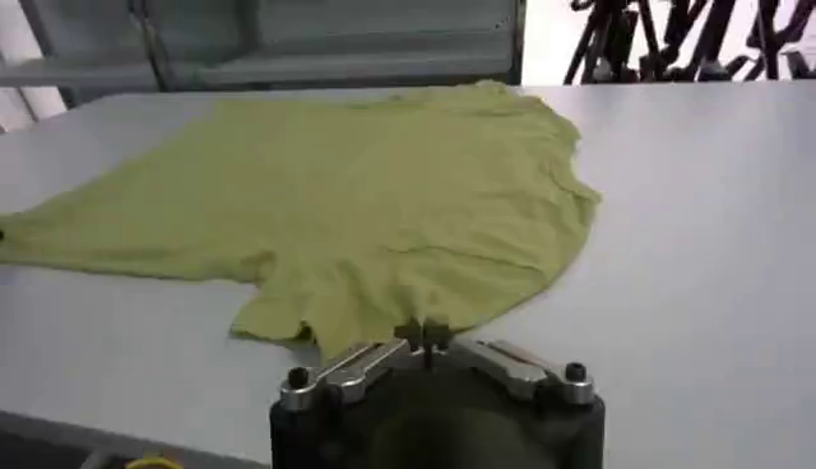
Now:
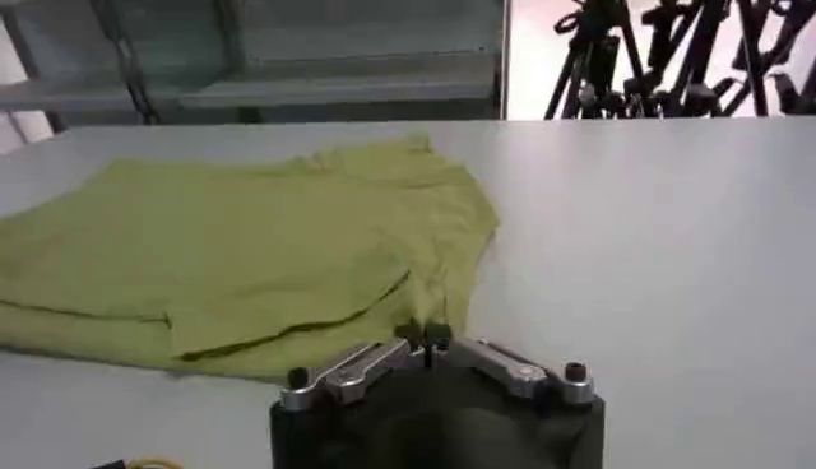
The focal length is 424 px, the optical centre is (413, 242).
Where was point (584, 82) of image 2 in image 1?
[599, 60]
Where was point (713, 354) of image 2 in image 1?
[754, 264]
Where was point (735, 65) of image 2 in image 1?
[748, 43]
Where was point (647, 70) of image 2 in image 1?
[662, 47]
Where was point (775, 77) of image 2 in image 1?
[788, 55]
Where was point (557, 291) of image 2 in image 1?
[607, 219]
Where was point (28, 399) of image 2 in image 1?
[142, 305]
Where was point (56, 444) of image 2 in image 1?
[179, 336]
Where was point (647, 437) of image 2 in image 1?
[702, 323]
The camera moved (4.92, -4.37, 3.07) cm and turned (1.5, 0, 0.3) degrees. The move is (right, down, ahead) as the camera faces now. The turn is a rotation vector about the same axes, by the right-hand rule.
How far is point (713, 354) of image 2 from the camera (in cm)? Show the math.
In image 1: (754, 264)
Lens distortion: small
Without the rotation = (754, 264) rotated by (-1.5, 0, -0.3) degrees = (755, 273)
Shift in y = 273 - 354 = -81 px
Pixels from centre = 273 - 242 = 31 px
Depth = (focal length × move down - pixels from centre × move ahead) / shift = (424 × (-4.37) - 31 × 3.07) / (-81) = (-1852.88 - 95.17) / (-81) = -1948.05 / (-81) = 24.1 cm
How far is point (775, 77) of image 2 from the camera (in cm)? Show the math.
In image 1: (788, 55)
Lens distortion: small
Without the rotation = (788, 55) rotated by (-1.5, 0, -0.3) degrees = (783, 66)
Shift in y = 66 - 77 = -11 px
Pixels from centre = 66 - 242 = -176 px
Depth = (focal length × move down - pixels from centre × move ahead) / shift = (424 × (-4.37) - (-176) × 3.07) / (-11) = (-1852.88 - (-540.32)) / (-11) = -1312.56 / (-11) = 119.3 cm
